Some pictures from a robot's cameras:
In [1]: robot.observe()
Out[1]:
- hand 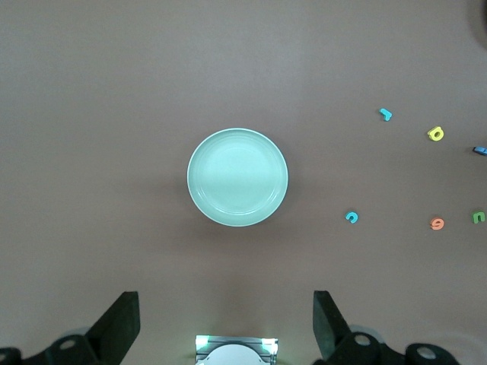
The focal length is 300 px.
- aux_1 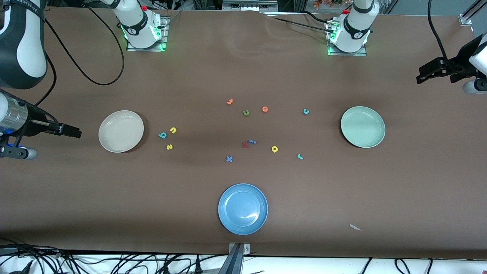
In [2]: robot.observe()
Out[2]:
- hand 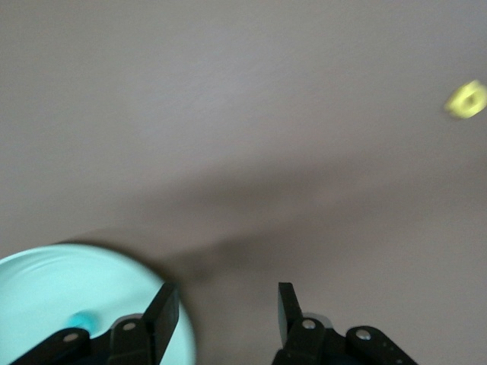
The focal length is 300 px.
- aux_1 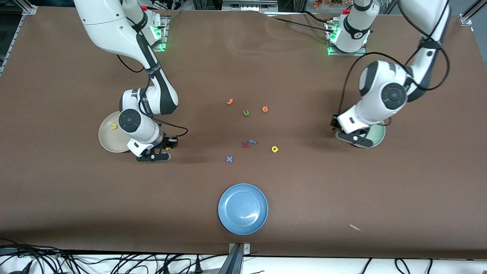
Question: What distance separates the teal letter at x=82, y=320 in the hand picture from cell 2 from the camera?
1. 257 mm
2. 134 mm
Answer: 1

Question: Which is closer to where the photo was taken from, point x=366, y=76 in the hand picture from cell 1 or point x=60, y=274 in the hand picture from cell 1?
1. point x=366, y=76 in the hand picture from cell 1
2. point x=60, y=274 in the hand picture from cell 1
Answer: 1

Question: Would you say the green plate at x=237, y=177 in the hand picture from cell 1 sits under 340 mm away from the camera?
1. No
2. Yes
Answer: 1

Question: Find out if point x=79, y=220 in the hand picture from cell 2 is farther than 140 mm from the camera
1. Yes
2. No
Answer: 1

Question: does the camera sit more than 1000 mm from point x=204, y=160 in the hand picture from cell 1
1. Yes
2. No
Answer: 2

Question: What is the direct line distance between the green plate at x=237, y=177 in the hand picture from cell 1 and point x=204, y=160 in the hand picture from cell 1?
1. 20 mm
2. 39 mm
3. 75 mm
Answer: 3

